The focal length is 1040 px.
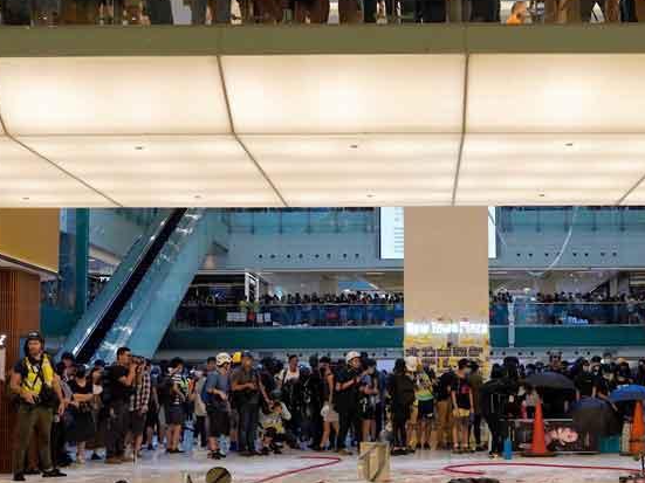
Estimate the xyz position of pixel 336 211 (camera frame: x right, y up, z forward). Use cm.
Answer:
(55, 113, 3899)

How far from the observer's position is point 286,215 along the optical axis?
3976cm

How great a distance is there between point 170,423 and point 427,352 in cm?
540

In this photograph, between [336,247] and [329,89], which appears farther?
[336,247]

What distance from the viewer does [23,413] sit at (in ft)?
45.3

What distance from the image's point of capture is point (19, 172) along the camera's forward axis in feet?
41.4

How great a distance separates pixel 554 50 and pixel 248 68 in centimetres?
278

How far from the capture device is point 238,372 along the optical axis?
60.4 ft

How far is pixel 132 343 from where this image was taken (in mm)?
25413

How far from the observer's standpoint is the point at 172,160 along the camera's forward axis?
12.1 meters

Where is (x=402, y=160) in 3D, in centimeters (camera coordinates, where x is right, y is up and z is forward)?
(92, 93, 1196)

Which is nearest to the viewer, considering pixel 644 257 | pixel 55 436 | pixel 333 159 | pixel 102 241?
pixel 333 159

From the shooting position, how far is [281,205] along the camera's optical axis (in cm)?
1487

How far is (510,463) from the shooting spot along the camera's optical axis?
1624 cm

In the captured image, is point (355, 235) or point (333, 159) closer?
point (333, 159)

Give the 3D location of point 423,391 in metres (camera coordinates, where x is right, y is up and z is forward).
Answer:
(1.86, -2.77, 19.04)

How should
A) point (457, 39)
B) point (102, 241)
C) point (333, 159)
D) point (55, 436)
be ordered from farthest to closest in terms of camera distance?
point (102, 241) > point (55, 436) > point (333, 159) > point (457, 39)

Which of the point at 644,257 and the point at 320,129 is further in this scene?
the point at 644,257

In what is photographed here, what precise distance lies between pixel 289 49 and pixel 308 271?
31.4 m

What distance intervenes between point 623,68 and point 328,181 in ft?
15.3

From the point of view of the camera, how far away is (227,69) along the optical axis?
9740 mm

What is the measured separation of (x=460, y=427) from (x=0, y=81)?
11625mm

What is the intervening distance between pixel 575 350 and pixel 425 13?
25956 millimetres
